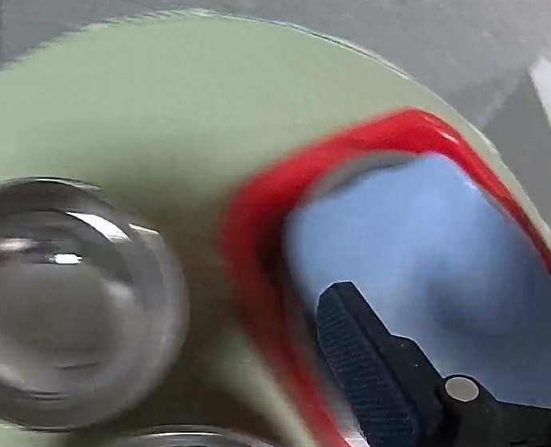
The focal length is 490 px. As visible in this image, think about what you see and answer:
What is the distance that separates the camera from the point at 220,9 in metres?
0.873

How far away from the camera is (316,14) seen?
85.9 centimetres

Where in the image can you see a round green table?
(142, 106)

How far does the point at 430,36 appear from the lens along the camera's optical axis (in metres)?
0.860

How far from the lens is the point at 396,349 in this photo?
0.300 ft

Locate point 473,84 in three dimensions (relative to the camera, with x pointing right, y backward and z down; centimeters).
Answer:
(39.6, -92.4, -25.1)

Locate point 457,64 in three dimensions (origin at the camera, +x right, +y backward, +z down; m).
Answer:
(0.355, -0.896, -0.281)

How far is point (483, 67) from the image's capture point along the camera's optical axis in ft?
2.911

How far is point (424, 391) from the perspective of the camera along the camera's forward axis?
3.21 inches

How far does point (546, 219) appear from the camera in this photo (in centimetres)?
89.8

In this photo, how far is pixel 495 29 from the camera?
32.38 inches

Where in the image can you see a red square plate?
(261,233)
